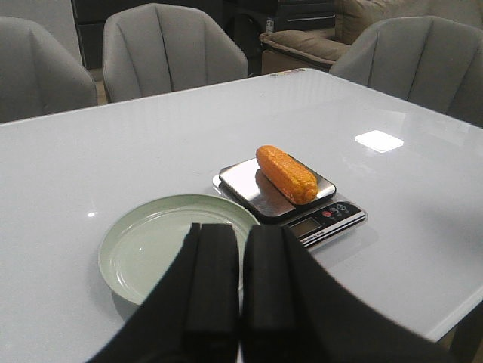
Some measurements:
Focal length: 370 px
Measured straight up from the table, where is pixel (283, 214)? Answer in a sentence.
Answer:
Relative to the table, the height of pixel (283, 214) is 0.035 m.
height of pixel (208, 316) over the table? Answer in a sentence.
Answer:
Pixel (208, 316) is 0.277 m above the table.
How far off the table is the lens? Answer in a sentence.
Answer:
The lens's height over the table is 0.340 m.
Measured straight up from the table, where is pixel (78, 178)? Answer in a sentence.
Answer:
Relative to the table, the height of pixel (78, 178) is 0.000 m.
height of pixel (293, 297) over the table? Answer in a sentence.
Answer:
Measured up from the table, pixel (293, 297) is at 0.272 m.
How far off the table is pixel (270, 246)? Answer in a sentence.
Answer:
Measured up from the table, pixel (270, 246) is at 0.268 m.
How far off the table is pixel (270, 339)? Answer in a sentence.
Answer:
Pixel (270, 339) is 0.270 m above the table.
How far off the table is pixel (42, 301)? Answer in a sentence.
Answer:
Measured up from the table, pixel (42, 301) is at 0.000 m.
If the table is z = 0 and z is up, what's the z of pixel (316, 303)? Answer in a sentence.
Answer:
Relative to the table, the height of pixel (316, 303) is 0.279 m.
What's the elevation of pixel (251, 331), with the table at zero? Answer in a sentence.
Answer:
Relative to the table, the height of pixel (251, 331) is 0.271 m.
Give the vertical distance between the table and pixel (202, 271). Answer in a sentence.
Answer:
Measured up from the table, pixel (202, 271) is at 0.273 m.
